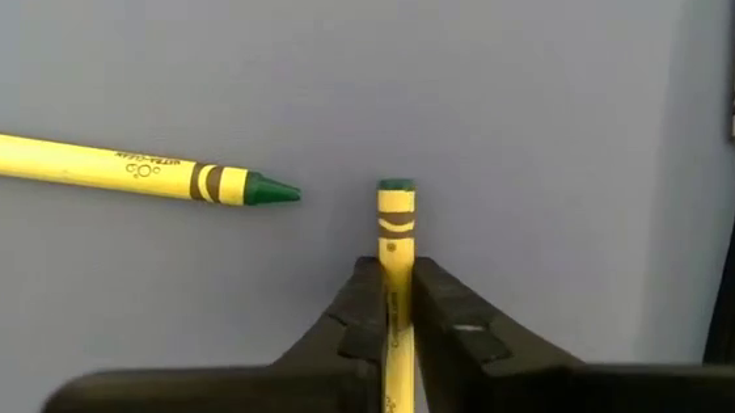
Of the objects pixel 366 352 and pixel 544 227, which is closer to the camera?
pixel 366 352

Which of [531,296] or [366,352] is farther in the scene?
[531,296]

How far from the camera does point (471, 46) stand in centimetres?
10.0

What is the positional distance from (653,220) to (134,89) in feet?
0.43

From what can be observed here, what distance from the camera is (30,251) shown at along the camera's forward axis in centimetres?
9.0

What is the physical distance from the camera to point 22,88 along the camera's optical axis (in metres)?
0.09

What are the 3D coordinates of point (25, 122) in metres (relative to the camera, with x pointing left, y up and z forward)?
(0.072, 0.018, 0.087)

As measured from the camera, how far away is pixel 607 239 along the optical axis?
11.3 cm

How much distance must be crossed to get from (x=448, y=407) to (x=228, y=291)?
0.06 m

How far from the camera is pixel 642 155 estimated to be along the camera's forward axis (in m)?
0.11

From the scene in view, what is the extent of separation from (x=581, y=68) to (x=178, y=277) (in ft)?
0.35

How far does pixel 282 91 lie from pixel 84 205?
50 millimetres

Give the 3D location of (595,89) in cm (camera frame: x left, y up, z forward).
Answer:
(-5.6, 2.9, 10.7)

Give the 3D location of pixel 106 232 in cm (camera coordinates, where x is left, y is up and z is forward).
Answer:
(5.8, -0.6, 9.2)

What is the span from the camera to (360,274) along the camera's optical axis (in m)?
0.09

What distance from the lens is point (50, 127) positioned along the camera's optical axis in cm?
8.7

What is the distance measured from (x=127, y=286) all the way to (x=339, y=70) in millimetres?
69

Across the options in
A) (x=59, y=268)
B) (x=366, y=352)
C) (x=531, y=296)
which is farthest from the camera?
(x=531, y=296)

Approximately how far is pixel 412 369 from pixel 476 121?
0.201 feet

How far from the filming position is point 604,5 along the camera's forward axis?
0.10 metres

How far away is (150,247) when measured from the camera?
94mm

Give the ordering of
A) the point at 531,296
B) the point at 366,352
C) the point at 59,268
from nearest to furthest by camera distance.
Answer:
the point at 366,352
the point at 59,268
the point at 531,296
